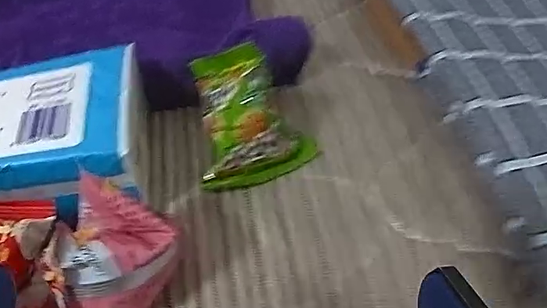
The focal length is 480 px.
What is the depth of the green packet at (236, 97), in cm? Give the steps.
Actual size: about 7.6 cm
Edge pixels: (221, 53), (265, 181)
Size in the image = sqrt((265 - 221)^2 + (181 - 53)^2) = 135 px
Distance = focal length * actual size / size in the image = 480 * 7.6 / 135 = 27.0 cm
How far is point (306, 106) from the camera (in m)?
0.310
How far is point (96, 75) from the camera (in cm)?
26.3
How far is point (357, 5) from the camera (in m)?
0.387
